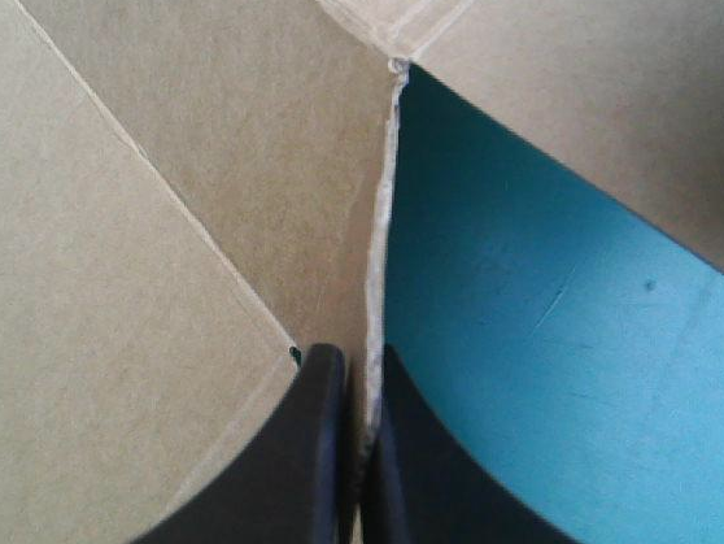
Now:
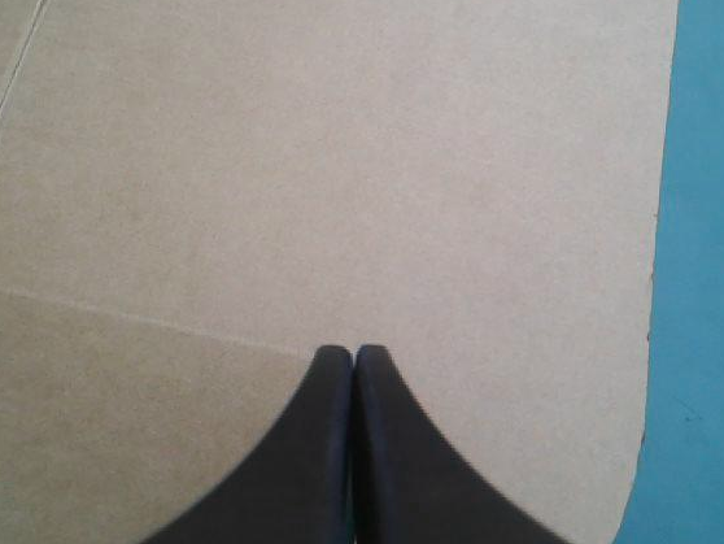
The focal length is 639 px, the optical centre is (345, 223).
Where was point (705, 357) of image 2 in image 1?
out of view
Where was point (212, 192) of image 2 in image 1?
out of view
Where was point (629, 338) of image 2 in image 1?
out of view
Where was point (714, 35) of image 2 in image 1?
out of view
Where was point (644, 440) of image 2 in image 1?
out of view
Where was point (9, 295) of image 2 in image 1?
out of view
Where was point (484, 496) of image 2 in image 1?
on the gripper
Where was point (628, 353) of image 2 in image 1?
out of view
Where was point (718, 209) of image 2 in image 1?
out of view
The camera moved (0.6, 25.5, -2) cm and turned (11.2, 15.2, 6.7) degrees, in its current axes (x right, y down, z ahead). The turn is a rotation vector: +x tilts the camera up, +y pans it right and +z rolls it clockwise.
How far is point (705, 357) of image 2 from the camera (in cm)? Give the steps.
Match in image 1: out of view, so can't triangulate
Estimated depth ≈ 24.9 cm
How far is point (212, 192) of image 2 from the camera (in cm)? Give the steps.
Match in image 1: out of view, so can't triangulate
Estimated depth ≈ 26.7 cm
